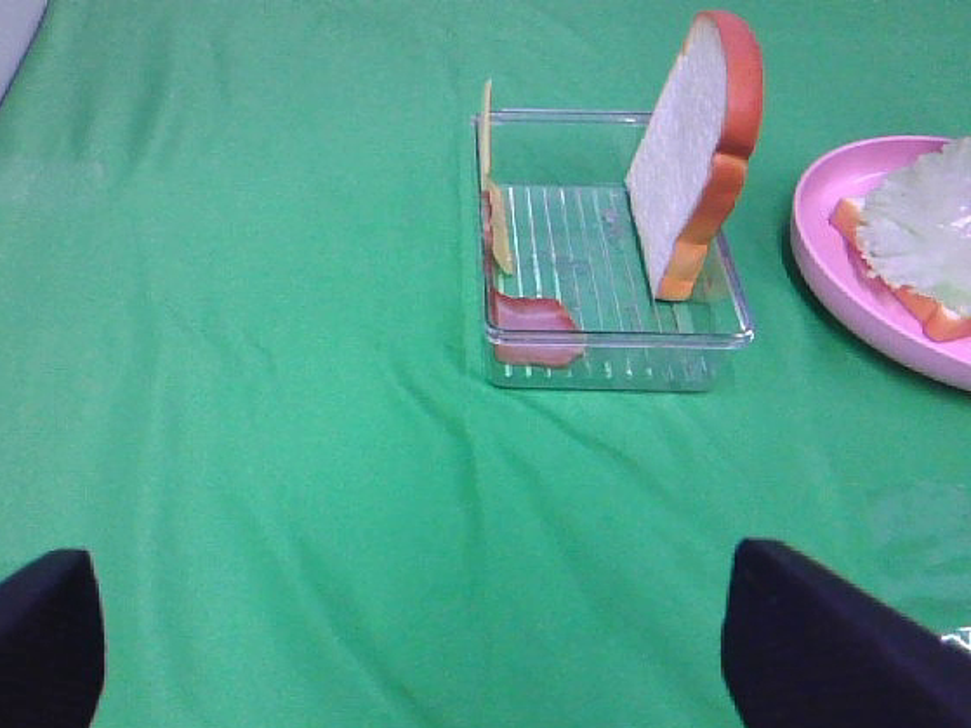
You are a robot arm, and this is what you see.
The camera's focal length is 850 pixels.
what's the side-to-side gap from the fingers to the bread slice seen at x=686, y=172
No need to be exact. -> 15 centimetres right.
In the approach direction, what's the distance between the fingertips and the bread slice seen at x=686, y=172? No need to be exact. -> 37 centimetres.
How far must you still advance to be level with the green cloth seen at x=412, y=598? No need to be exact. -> 22 centimetres.
